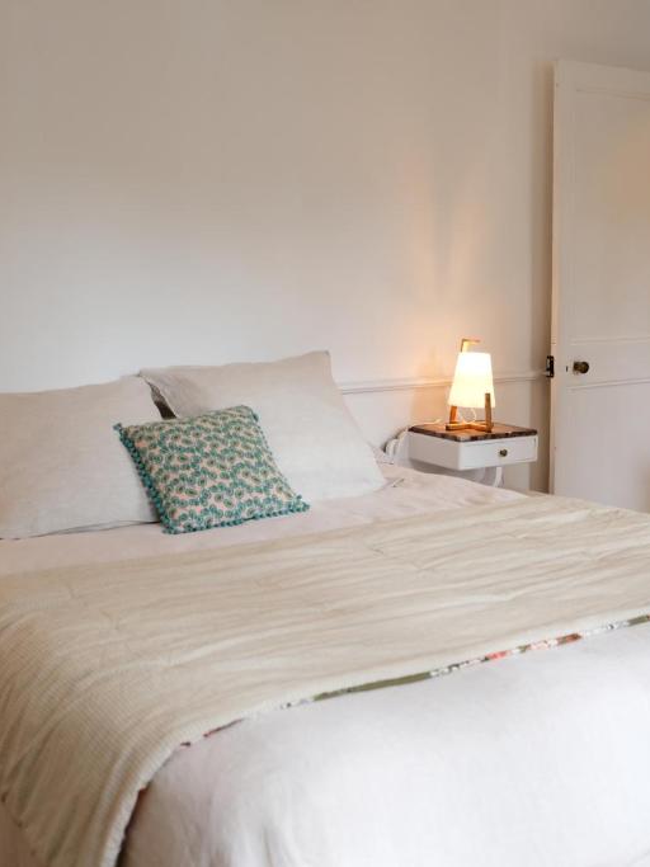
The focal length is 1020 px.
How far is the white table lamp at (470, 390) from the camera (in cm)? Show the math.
Endpoints: (471, 339), (468, 425)
Real span ≈ 33.7 cm
Span in pixels = √((471 − 468)² + (425 − 339)²) = 86 px
Depth = focal length × real span ÷ span in pixels = 1020 × 33.7 ÷ 86 = 399.7 cm
